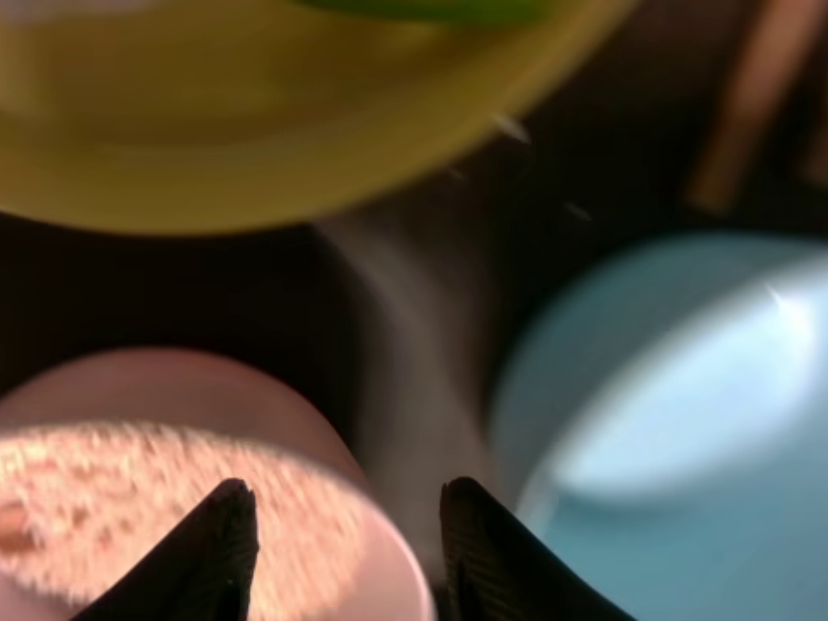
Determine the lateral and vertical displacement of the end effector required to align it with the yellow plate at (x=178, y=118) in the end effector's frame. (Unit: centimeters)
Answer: 3.1 centimeters left, then 5.8 centimeters up
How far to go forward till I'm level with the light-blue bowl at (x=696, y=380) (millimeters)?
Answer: 58 millimeters
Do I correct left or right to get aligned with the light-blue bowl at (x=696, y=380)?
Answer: Right
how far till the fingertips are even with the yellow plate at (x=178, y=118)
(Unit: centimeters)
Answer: 4.4 centimeters
